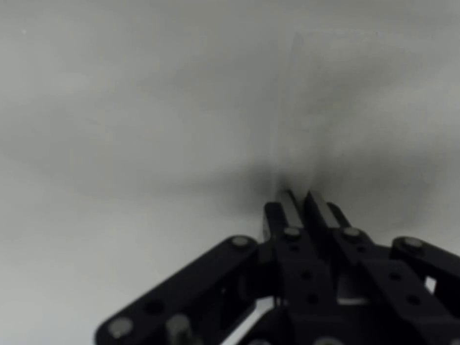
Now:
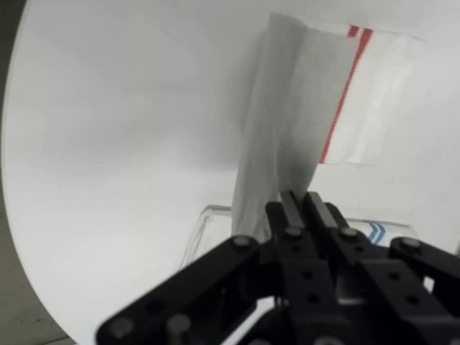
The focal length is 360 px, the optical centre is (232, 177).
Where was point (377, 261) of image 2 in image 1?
on the gripper
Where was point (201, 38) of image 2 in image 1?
[160, 123]
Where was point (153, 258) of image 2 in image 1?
out of view
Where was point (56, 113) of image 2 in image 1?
out of view
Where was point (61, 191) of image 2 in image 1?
out of view
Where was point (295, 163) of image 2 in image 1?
moved
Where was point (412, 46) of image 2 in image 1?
out of view
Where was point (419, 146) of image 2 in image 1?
out of view
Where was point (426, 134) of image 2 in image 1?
out of view
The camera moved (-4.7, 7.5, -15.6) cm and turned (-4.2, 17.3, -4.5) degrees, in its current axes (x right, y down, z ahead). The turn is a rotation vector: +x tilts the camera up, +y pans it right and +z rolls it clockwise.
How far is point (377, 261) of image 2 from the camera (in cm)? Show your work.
In image 1: it moves with the camera, so can't triangulate
Depth by eye ≈ 10.5 cm
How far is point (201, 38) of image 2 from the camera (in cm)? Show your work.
In image 1: (160, 123)
Lens distortion: small
Corrected for the turn = (160, 123) rotated by (4.2, -17.3, 4.5) degrees = (40, 77)
Shift in x = 40 − 201 = -161 px
Pixels from centre = 40 − 232 = -192 px
Depth = (focal length × move right − pixels from centre × move ahead) ÷ shift = (360 × (-4.7) − (-192) × (-15.6)) ÷ (-161) = (-1692 − 2995.2) ÷ (-161) = -4687.2 ÷ (-161) = 29.1 cm
